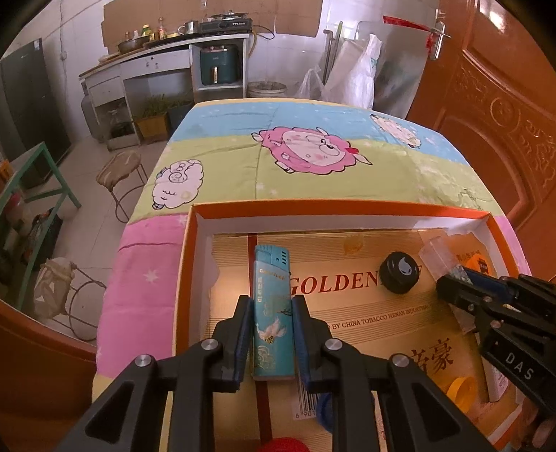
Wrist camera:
How far into the scene is the teal lighter @ x=272, y=314, counting from the camera? [centimeters] Answer: 10.6 cm
Give me the depth of point x=347, y=209. [centimeters] Answer: 14.7 cm
Compute the depth of point x=157, y=82 in camera coordinates. [centimeters] Answer: 124.6 cm
I'd like the distance from the camera to point x=181, y=154. [centimeters] Answer: 22.6 cm
